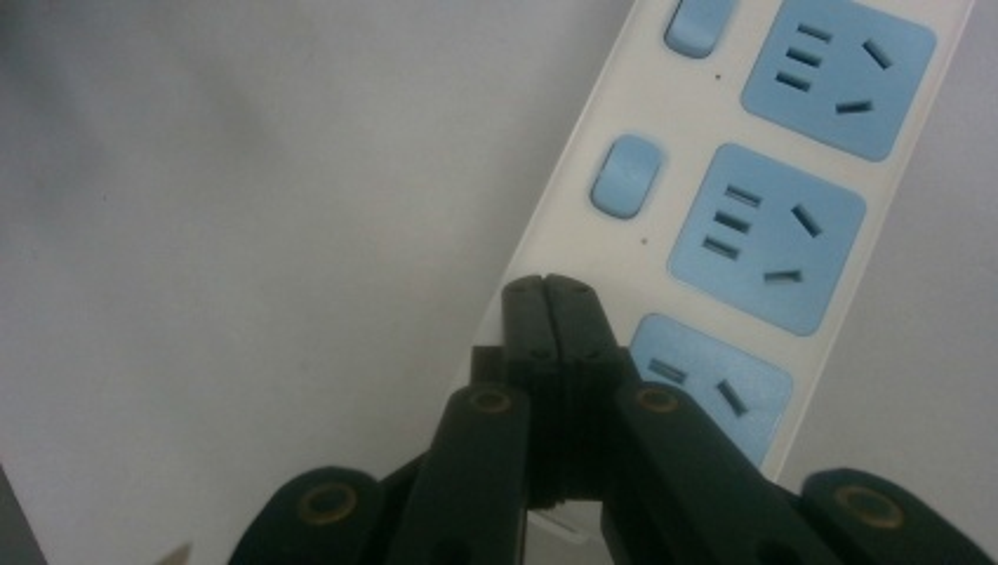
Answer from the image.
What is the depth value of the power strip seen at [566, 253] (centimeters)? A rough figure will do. The power strip seen at [566, 253] sits about 11cm away.
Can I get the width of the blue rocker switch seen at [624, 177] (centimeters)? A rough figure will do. 1cm, roughly.
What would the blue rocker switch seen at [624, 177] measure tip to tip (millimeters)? That's around 18mm.
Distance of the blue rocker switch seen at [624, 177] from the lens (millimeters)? Somewhere near 113mm.
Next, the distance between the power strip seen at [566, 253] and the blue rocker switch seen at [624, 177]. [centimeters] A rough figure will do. Roughly 2cm.
